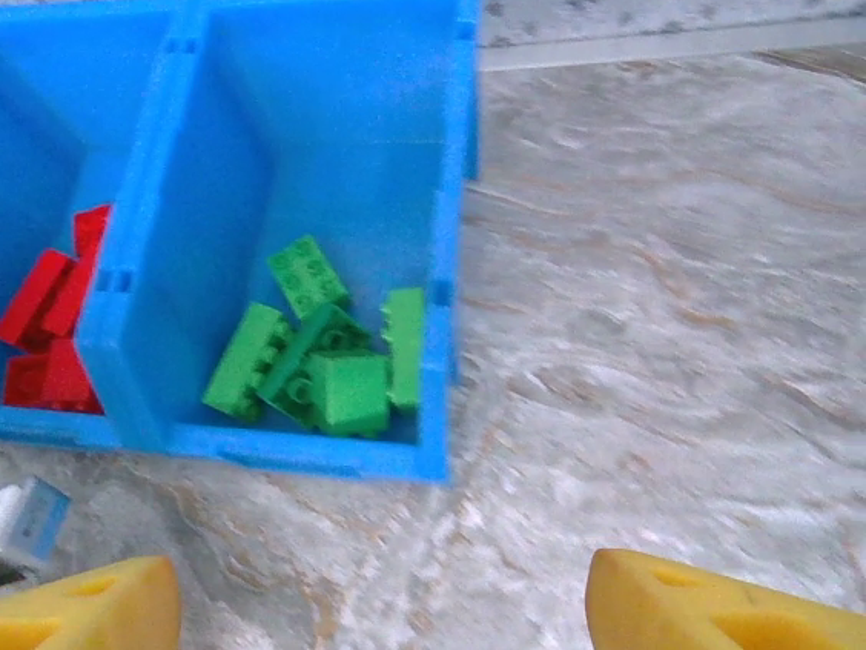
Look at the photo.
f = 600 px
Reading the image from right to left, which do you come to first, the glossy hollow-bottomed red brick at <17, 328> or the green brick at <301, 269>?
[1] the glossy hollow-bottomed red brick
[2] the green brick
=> 2
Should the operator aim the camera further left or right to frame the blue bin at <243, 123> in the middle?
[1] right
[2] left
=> 2
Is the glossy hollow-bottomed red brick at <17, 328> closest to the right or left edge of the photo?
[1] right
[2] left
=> 2
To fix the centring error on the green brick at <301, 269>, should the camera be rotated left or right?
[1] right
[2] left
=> 2
